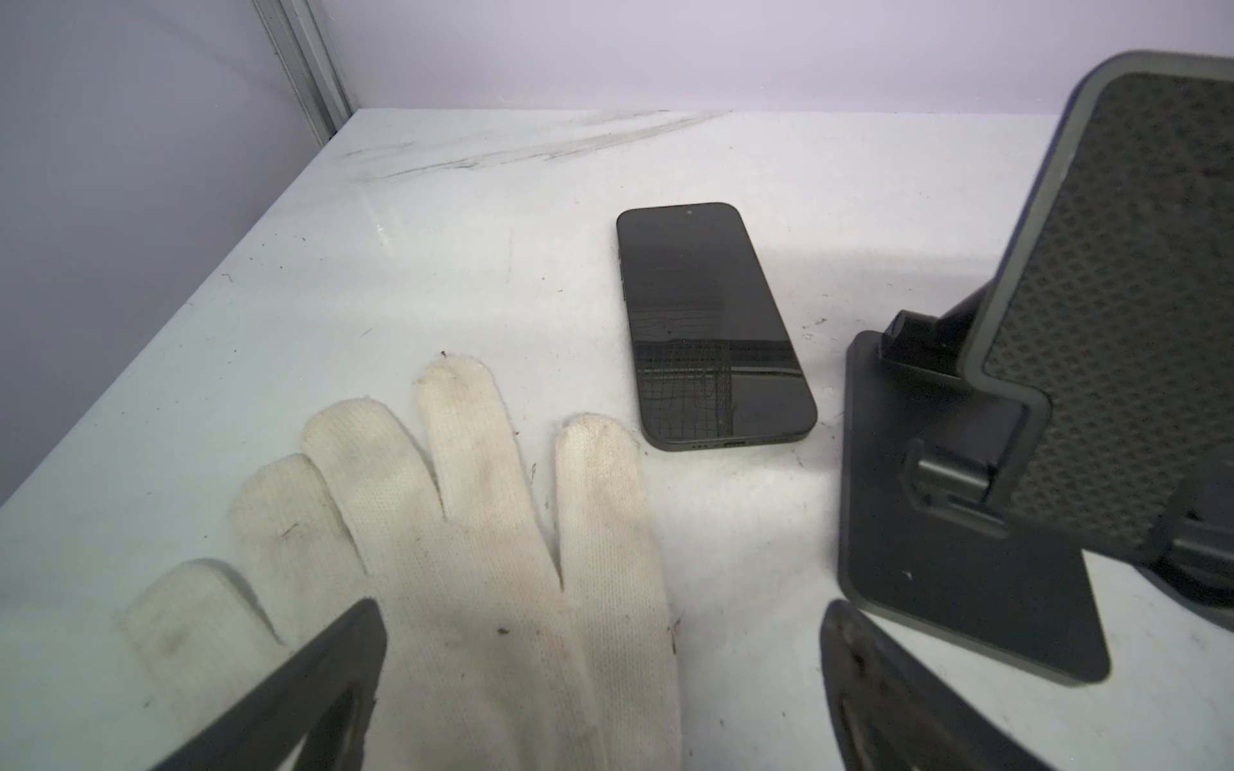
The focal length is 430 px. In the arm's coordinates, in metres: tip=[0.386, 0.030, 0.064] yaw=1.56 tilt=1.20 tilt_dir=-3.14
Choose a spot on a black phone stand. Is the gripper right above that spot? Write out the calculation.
Black phone stand: at (961, 567)
Going straight down, the gripper lands at: (613, 664)
Offset right in the image ≈ 0.111 m
Offset up in the image ≈ 0.024 m
Image right, in the arm's axes = (cos(yaw), sin(yaw)) = (cos(1.56), sin(1.56)) = (0.011, 1.000)
Image up, in the arm's axes = (-sin(yaw), cos(yaw)) = (-1.000, 0.011)
Move = offset right · image right + offset up · image up = 0.111 · (0.011, 1.000) + 0.024 · (-1.000, 0.011) = (-0.023, 0.111) m
Target = tip + move = (0.386, 0.030) + (-0.023, 0.111) = (0.363, 0.141) m
Distance to move = √((-0.023)² + 0.111²) = 0.113 m
Lined up (within 0.02 m)? 0.113 ≥ 0.02, so no
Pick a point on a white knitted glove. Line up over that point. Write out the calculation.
White knitted glove: at (468, 534)
Going straight down, the gripper lands at: (613, 664)
Offset right in the image ≈ -0.049 m
Offset up in the image ≈ 0.035 m
Image right, in the arm's axes = (cos(yaw), sin(yaw)) = (cos(1.56), sin(1.56)) = (0.011, 1.000)
Image up, in the arm's axes = (-sin(yaw), cos(yaw)) = (-1.000, 0.011)
Move = offset right · image right + offset up · image up = -0.049 · (0.011, 1.000) + 0.035 · (-1.000, 0.011) = (-0.036, -0.049) m
Target = tip + move = (0.386, 0.030) + (-0.036, -0.049) = (0.350, -0.019) m
Distance to move = √((-0.036)² + (-0.049)²) = 0.061 m
Lined up already (within 0.02 m)? 0.061 ≥ 0.02, so no
